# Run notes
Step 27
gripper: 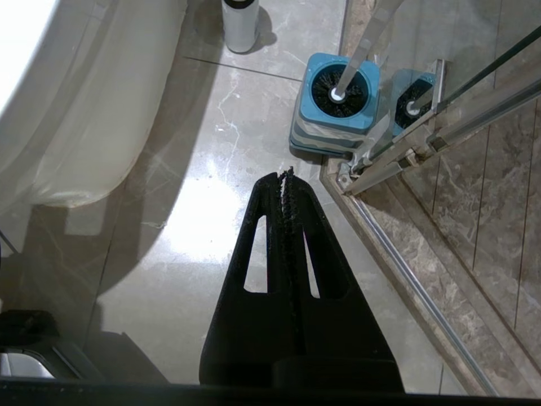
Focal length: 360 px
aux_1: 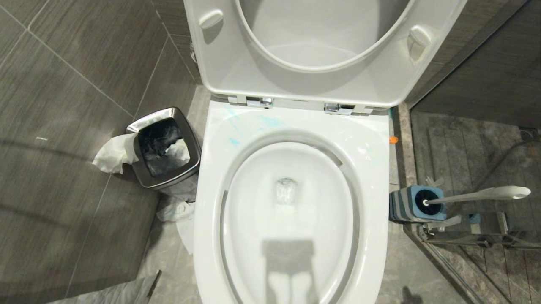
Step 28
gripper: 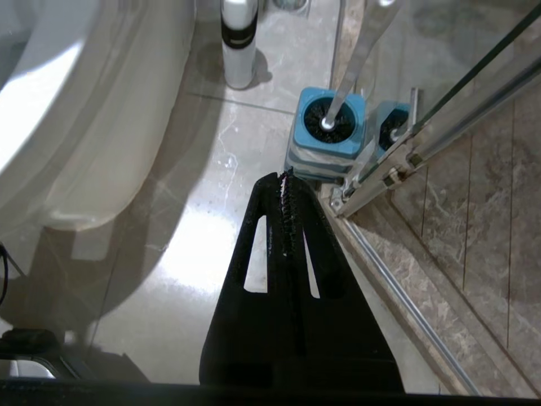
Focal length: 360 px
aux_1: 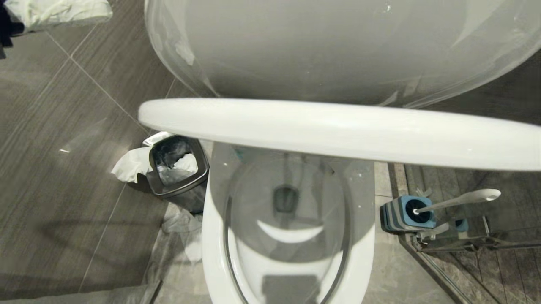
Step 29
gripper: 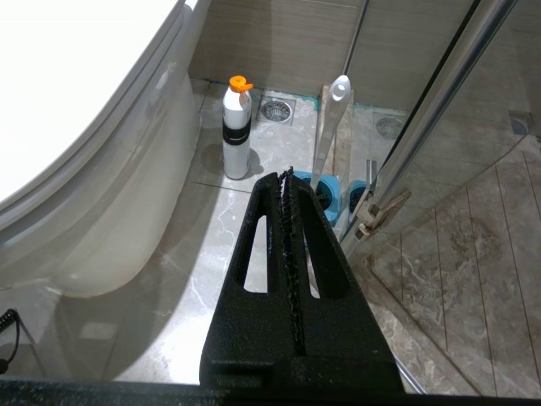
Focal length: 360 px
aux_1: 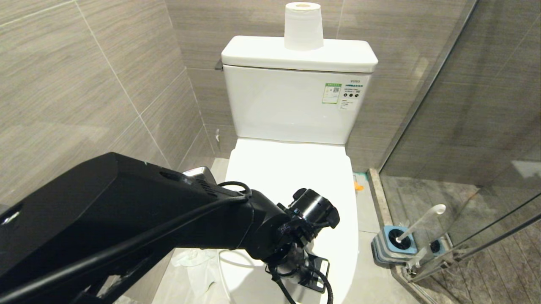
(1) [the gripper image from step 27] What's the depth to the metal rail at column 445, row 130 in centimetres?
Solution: ~29.6 cm
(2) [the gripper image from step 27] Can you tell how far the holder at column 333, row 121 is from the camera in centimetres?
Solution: ~46.0 cm
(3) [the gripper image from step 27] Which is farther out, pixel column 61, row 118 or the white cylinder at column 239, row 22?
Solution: the white cylinder at column 239, row 22
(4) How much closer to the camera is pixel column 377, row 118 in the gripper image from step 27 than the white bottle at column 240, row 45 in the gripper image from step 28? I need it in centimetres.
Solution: 8.1 cm
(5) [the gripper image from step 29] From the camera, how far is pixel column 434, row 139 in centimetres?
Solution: ~34.3 cm
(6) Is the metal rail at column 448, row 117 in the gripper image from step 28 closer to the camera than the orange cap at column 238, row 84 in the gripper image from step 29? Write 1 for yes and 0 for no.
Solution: 1
